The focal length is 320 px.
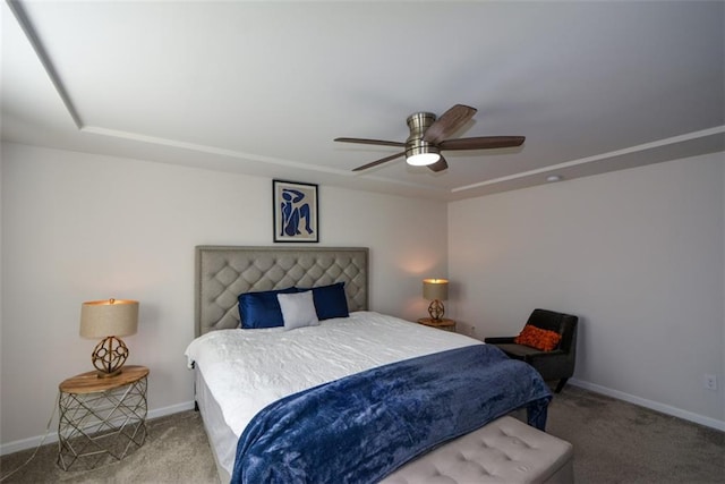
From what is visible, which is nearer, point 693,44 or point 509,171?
point 693,44

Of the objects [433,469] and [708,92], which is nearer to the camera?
[433,469]

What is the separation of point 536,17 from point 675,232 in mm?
2944

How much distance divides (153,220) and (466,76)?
9.52ft

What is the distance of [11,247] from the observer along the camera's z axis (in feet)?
8.04

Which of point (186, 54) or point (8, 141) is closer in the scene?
point (186, 54)

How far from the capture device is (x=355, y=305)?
4.15 metres

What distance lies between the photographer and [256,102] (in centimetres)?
199

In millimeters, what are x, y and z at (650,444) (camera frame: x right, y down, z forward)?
(2252, 1584, 2488)

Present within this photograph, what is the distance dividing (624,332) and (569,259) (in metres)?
0.92

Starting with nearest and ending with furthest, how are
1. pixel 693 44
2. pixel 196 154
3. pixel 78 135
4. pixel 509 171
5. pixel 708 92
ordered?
pixel 693 44 < pixel 708 92 < pixel 78 135 < pixel 196 154 < pixel 509 171

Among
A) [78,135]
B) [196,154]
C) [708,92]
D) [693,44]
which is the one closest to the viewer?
[693,44]

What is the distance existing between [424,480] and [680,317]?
311 centimetres

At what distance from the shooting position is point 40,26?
1311 mm

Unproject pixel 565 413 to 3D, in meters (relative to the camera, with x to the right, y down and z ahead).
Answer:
(1.90, 1.60, 2.98)

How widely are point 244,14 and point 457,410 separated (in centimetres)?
216

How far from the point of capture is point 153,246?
2979mm

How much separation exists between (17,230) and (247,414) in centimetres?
248

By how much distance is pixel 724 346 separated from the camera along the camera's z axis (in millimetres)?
2725

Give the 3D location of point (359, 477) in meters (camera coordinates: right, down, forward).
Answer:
(-0.01, 1.05, 1.42)

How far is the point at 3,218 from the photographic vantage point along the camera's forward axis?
243 centimetres

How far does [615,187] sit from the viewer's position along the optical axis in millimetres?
3375

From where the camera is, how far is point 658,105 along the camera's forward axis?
2023 millimetres
